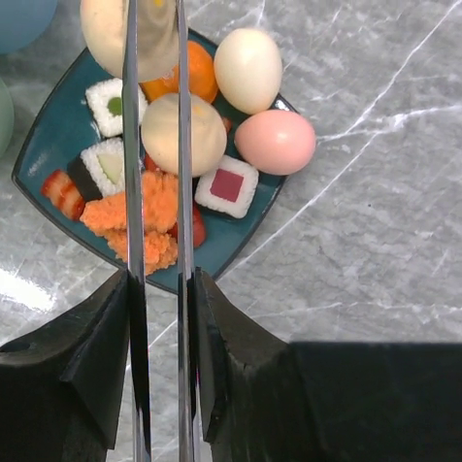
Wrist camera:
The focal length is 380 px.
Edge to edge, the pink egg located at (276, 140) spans 5.7 cm.
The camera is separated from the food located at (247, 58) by 26.2 cm.
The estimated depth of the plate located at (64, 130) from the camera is 28.7 cm.
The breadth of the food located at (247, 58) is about 4.7 cm.
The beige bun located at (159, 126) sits 24.2 cm from the camera.
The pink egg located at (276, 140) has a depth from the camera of 26.7 cm.
